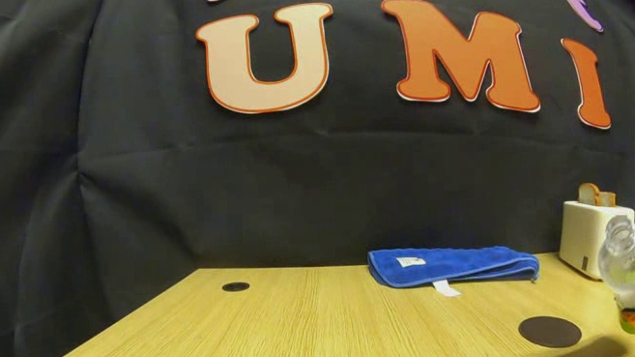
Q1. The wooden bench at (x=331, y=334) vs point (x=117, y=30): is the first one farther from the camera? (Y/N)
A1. N

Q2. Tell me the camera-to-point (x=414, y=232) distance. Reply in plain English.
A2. It's roughly 65.0cm from the lens.

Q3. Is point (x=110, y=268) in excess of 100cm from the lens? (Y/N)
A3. N

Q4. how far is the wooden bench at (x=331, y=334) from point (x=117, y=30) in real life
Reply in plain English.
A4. Somewhere around 90.3cm.

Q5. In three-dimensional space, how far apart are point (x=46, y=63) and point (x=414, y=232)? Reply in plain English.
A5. roughly 93.4cm

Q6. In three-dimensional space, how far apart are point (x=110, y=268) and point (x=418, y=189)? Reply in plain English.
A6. It's about 75.9cm.

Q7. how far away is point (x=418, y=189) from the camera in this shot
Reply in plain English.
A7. It's 63.8cm away.

